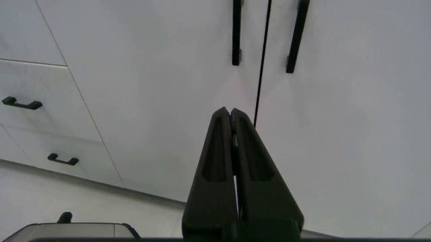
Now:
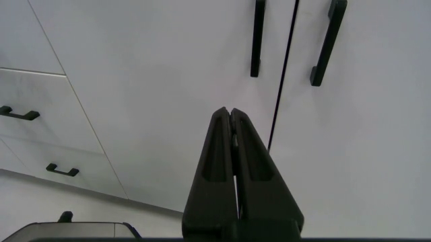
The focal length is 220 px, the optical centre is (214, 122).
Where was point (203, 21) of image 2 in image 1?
[190, 15]
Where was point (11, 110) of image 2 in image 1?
[16, 100]
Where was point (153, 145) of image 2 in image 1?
[148, 133]
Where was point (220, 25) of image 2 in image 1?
[205, 19]
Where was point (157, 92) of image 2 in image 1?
[150, 81]
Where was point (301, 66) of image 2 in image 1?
[277, 55]
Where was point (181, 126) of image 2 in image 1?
[173, 114]
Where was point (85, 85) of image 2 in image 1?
[84, 75]
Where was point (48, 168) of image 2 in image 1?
[49, 157]
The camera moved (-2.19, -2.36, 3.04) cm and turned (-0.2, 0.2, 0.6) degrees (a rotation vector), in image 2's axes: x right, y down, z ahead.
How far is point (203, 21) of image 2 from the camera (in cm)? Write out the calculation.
In image 1: (190, 15)
Lens distortion: small
Without the rotation = (190, 15) rotated by (0.2, -0.2, -0.6) degrees = (188, 14)
Parallax in x = 188 - 203 = -15 px
Pixels from centre = 188 - 214 = -26 px
Depth = (focal length · move right - pixels from centre · move ahead) / parallax = (220 · (-2.19) - (-26) · 3.04) / (-15) = (-481.8 - (-79.04)) / (-15) = -402.76 / (-15) = 26.9 cm
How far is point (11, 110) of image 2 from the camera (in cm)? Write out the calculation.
In image 1: (16, 100)
Lens distortion: small
Without the rotation = (16, 100) rotated by (0.2, -0.2, -0.6) degrees = (14, 101)
Parallax in y = 101 - 110 = -9 px, too small to triangulate
Depth by eye ≈ 53.0 cm
